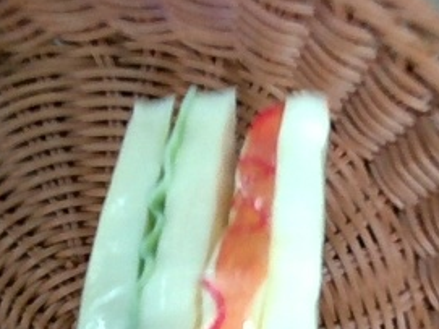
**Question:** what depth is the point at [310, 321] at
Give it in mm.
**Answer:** ~132 millimeters

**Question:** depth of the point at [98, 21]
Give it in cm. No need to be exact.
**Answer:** ~20 centimeters

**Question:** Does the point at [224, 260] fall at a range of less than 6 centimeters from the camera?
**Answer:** no

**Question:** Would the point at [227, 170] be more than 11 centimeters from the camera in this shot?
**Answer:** yes

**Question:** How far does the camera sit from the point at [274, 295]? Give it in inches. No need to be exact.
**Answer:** ~5 inches

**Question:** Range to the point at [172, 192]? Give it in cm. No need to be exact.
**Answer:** ~15 centimeters

